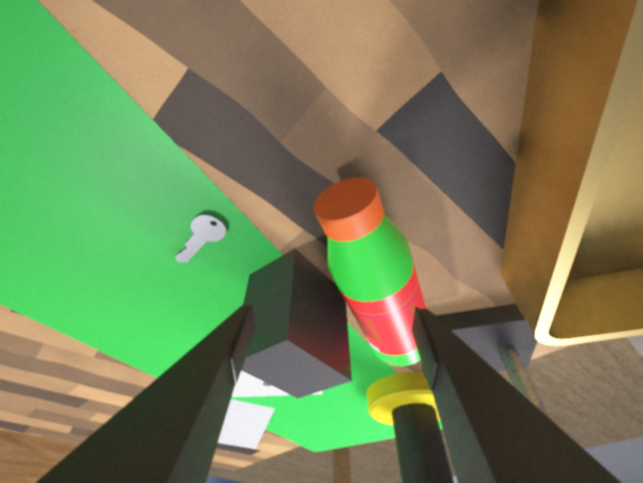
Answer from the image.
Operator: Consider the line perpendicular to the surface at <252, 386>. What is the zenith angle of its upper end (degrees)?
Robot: 0°
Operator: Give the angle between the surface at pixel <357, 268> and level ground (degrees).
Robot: 24°
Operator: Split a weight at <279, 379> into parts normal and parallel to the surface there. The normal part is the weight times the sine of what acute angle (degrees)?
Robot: 90°
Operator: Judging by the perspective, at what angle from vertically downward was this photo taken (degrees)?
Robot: 42°
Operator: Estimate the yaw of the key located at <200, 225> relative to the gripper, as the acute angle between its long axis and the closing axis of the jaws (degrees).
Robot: 45°
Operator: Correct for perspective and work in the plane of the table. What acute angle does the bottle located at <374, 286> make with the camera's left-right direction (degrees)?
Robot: 69°
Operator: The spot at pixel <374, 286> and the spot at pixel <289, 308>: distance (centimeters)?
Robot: 4 cm
